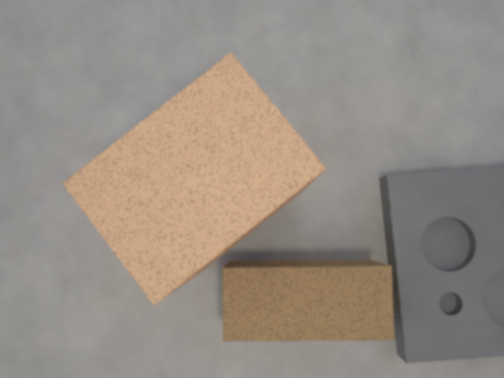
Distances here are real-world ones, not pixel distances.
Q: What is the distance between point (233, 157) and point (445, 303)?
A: 23.6 centimetres
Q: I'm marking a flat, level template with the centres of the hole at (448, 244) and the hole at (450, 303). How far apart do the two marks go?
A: 4.5 centimetres
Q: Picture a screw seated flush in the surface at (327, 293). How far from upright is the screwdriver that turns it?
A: 0 deg
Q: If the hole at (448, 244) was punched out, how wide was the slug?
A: 4.2 centimetres
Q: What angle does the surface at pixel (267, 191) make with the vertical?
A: 90 deg
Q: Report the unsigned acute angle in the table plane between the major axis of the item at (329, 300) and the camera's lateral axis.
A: 1 deg
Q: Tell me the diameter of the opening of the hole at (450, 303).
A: 1.7 centimetres
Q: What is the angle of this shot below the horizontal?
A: 85 deg
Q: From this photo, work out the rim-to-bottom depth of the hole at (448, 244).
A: 1.1 centimetres
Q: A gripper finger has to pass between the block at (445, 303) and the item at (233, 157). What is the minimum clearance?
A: 6.8 centimetres
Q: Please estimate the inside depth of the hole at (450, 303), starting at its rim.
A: 1.1 centimetres
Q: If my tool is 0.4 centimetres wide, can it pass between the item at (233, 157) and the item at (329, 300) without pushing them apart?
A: yep
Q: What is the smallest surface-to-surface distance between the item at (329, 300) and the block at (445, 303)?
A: 1.4 centimetres
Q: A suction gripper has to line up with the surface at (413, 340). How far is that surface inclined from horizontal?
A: 0 deg
